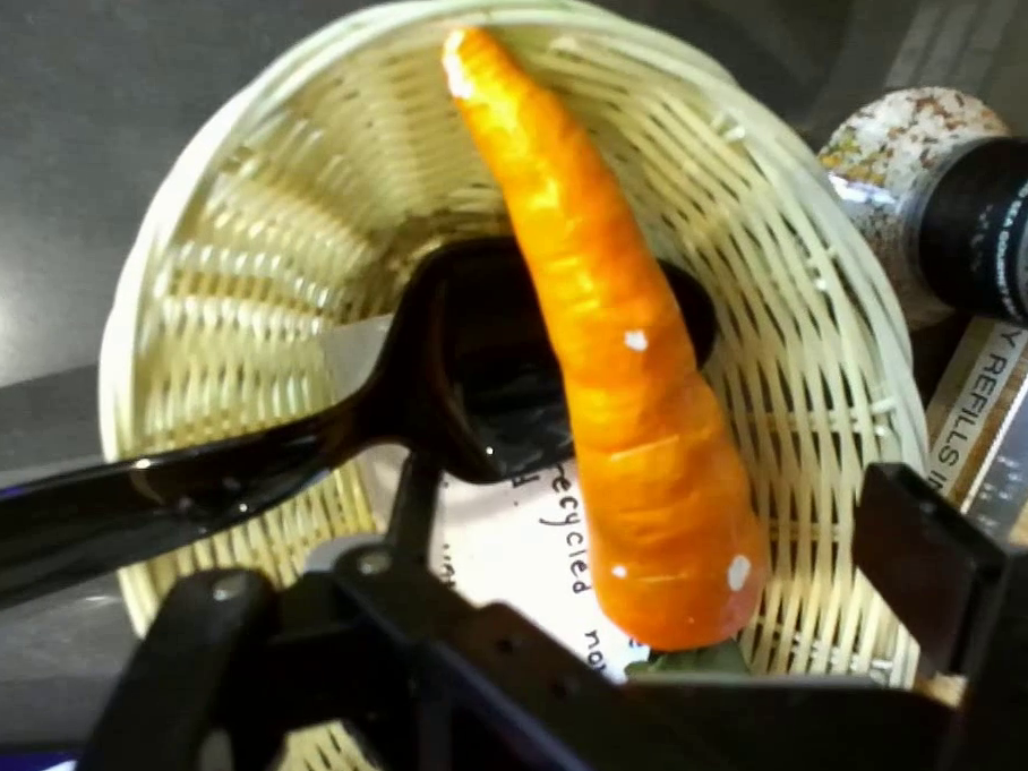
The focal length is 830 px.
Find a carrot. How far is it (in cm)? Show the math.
Location: (676, 547)
Opposite edges: (541, 86), (704, 646)
Span in the image = √((704 - 541)² + (646 - 86)²) = 583 px
Physical span ≈ 12.4 cm
Distance from the camera = focal length · physical span / span in the image = 830 · 12.4 / 583 = 17.7 cm
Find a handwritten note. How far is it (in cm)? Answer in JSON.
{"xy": [510, 530], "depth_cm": 21.7}
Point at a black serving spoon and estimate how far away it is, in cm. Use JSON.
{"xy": [460, 397], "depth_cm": 18.9}
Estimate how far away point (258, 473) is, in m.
0.161
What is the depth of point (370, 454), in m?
0.211
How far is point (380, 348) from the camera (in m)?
0.197
